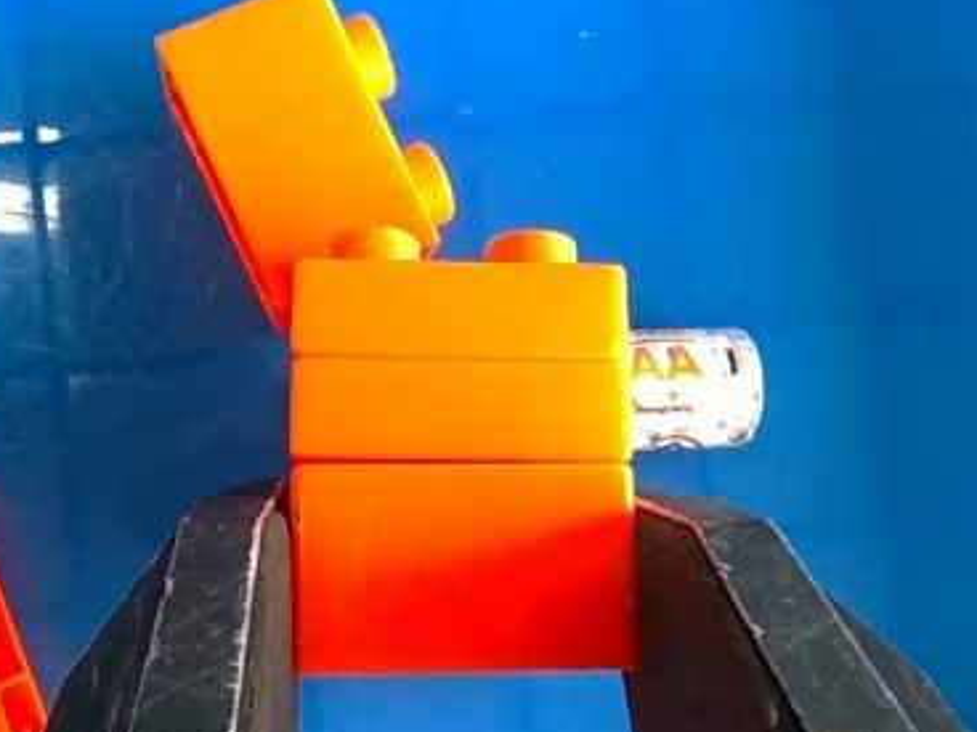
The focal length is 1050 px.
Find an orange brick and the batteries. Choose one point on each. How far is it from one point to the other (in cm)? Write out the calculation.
Orange brick: at (463, 401), depth ≈ 9.7 cm
Batteries: at (699, 391), depth ≈ 11.4 cm
Difference in the image plane ≈ 2.7 cm
Depth difference = 11.4 − 9.7 = 1.7 cm
Straight-line distance = √(difference in the image plane² + depth difference²) = √(2.7² + 1.7²) = 3.2 cm
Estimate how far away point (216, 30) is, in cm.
11.0
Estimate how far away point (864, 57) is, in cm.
14.3
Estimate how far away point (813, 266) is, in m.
0.142
